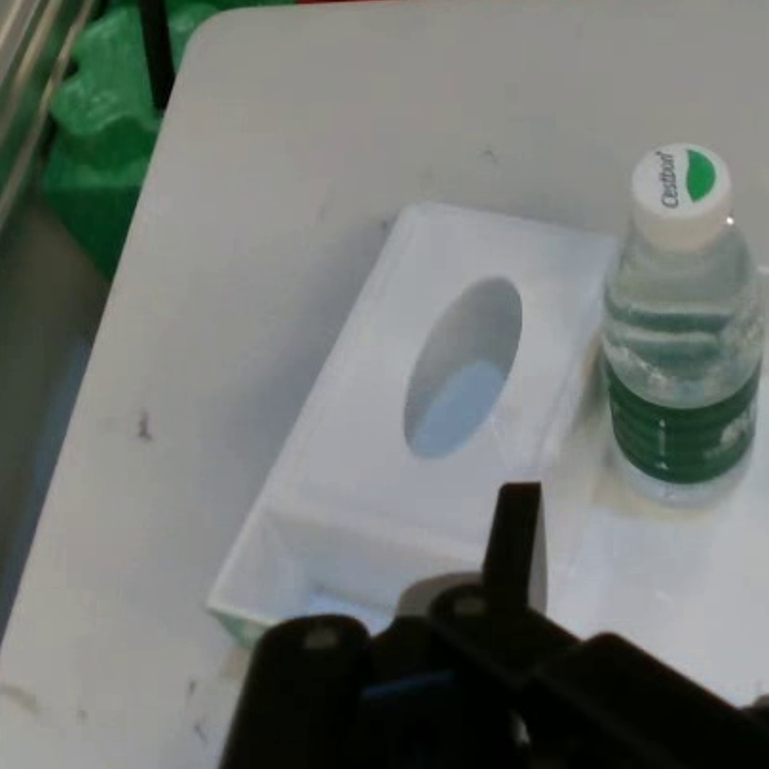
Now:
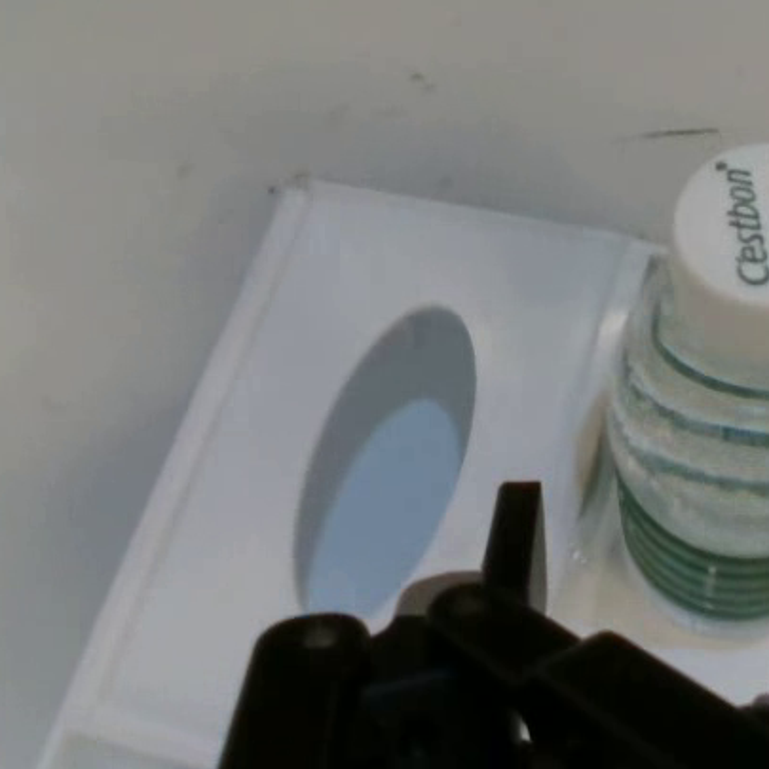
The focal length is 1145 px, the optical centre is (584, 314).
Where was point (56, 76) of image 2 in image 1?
[231, 147]
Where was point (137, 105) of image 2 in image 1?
[289, 167]
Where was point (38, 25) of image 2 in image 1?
[220, 112]
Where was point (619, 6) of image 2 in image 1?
[631, 109]
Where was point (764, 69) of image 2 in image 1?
[730, 153]
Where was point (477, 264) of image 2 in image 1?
[525, 252]
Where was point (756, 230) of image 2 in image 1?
[672, 182]
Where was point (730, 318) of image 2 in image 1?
[659, 226]
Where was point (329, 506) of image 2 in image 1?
[421, 406]
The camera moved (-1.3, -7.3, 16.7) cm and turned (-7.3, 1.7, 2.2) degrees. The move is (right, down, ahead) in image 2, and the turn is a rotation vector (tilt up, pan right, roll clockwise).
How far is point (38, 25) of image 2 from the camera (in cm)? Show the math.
Match in image 1: (220, 112)
Lens distortion: too large to triangulate
Depth by eye ≈ 48.0 cm
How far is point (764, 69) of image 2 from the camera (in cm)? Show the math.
Match in image 1: (730, 153)
Lens distortion: small
With the camera's turn undone = (730, 153) rotated by (7.3, -1.7, -2.2) degrees = (690, -4)
Shift in x = 690 − 764 = -74 px
Pixels from centre = 690 − 584 = 106 px
Depth = (focal length × move right − pixels from centre × move ahead) ÷ shift = (1145 × (-1.3) − 106 × 16.7) ÷ (-74) = (-1488.5 − 1770.2) ÷ (-74) = -3258.7 ÷ (-74) = 44.0 cm
